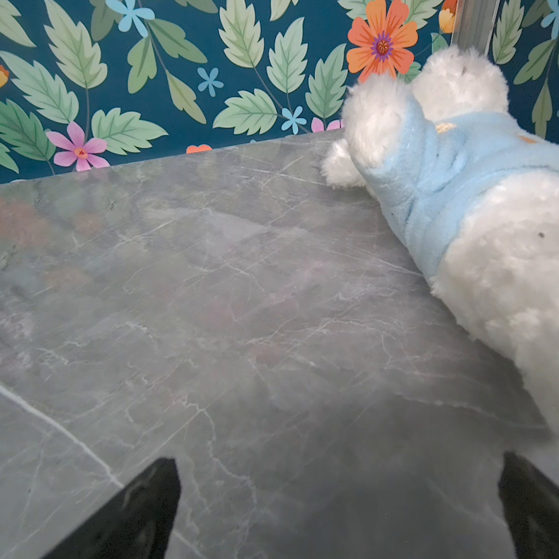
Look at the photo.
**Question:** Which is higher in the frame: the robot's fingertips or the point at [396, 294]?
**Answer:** In the frame, the point at [396, 294] appears higher than the robot's fingertips.

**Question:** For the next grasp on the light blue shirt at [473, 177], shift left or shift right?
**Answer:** Should be right.

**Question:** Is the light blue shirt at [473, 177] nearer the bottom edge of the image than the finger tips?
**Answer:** No.

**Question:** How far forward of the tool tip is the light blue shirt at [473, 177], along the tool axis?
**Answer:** That'd be 0.09 meters.

